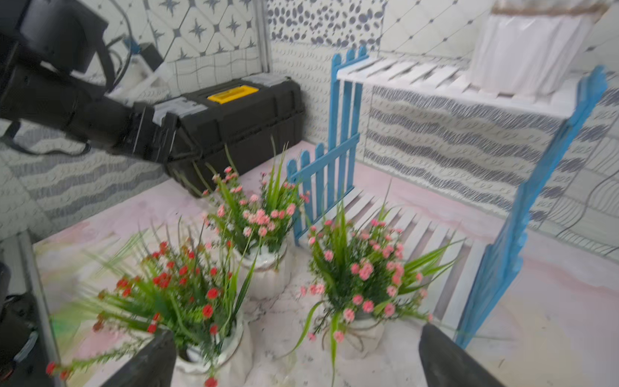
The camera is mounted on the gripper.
the depth at the point at <350, 71>? Use a full sentence.
Answer:
From the lens, the point at <350, 71> is about 38.7 cm away.
Camera-to-point at <262, 44> range? Use a full sentence.
Answer:
Seen from the camera, the point at <262, 44> lies at a depth of 77.7 cm.
Quick one: depth of the point at <77, 11>? Use a full sentence.
Answer:
The estimated depth of the point at <77, 11> from the camera is 21.4 cm.
